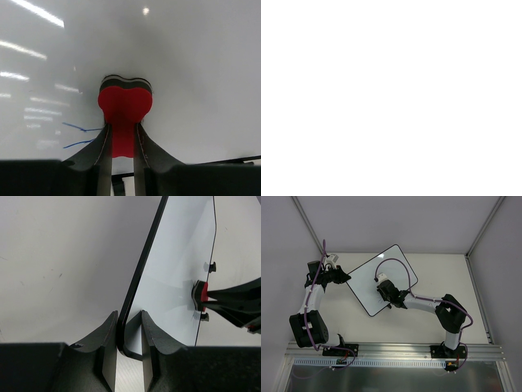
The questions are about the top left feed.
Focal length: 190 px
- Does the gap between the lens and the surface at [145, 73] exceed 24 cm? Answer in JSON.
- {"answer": false}
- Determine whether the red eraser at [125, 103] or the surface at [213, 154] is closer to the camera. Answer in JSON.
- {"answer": "red eraser at [125, 103]"}
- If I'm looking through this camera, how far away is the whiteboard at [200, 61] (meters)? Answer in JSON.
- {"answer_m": 0.153}
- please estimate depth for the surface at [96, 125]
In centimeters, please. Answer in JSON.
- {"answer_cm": 18.0}
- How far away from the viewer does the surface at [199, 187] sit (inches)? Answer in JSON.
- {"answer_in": 1.2}
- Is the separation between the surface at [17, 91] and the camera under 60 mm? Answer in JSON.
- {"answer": false}
